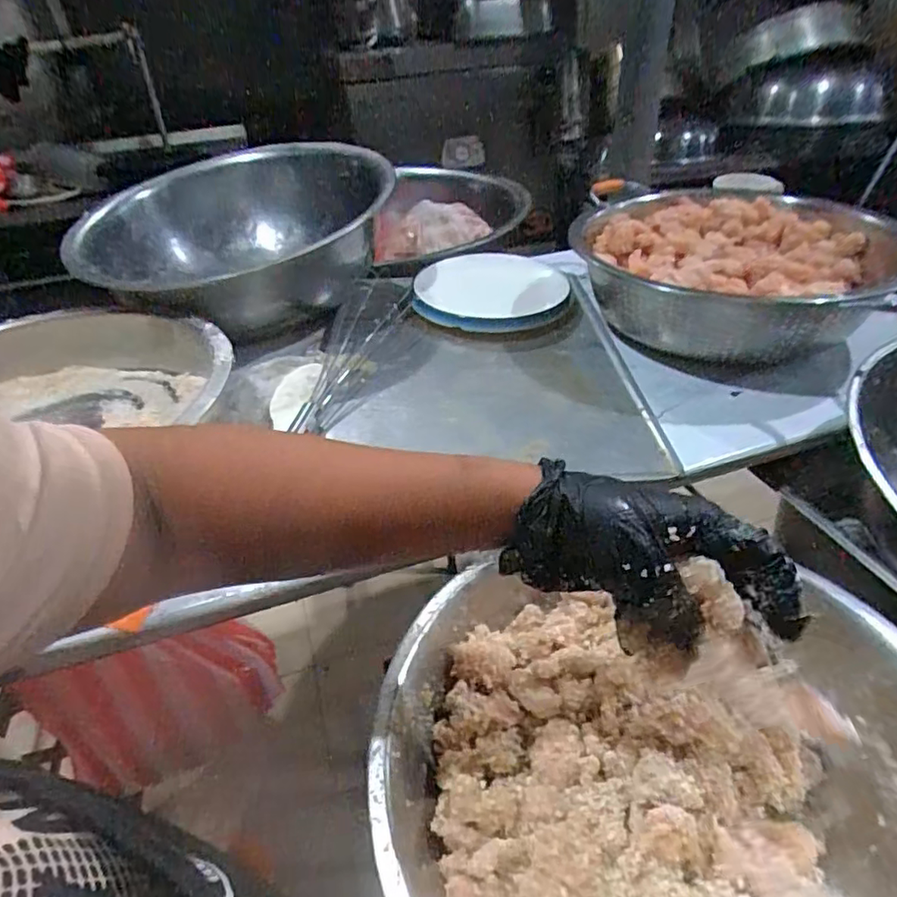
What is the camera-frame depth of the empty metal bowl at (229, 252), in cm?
76.8
